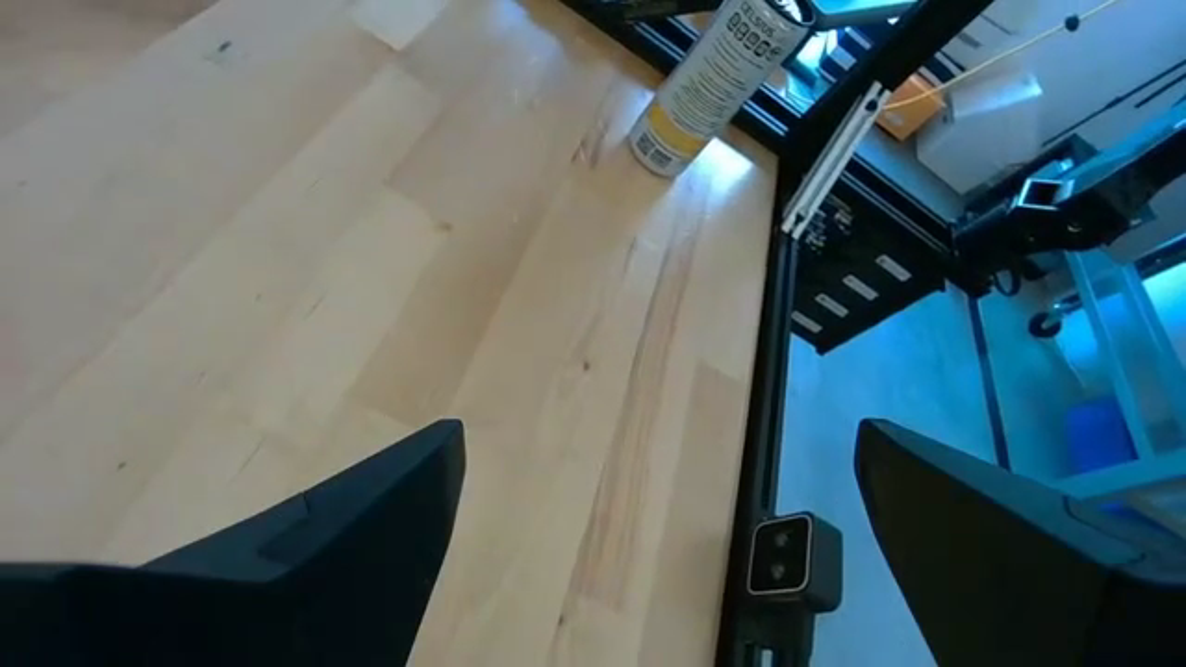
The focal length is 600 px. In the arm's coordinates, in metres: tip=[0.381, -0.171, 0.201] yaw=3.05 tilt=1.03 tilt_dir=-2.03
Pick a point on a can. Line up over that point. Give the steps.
Can: at (760, 30)
Spot straight below the gripper: (381, 607)
Gap right in the image ≈ 0.140 m
Gap up in the image ≈ 0.338 m
Image right, in the arm's axes = (cos(yaw), sin(yaw)) = (cos(3.05), sin(3.05)) = (-0.996, 0.091)
Image up, in the arm's axes = (-sin(yaw), cos(yaw)) = (-0.091, -0.996)
Move = gap right · image right + gap up · image up = 0.140 · (-0.996, 0.091) + 0.338 · (-0.091, -0.996) = (-0.170, -0.324) m
New position = tip + move = (0.381, -0.171) + (-0.170, -0.324) = (0.211, -0.495) m
Distance to move = √((-0.170)² + (-0.324)²) = 0.366 m
Lined up before the move (within 0.02 m)? 0.366 ≥ 0.02, so no
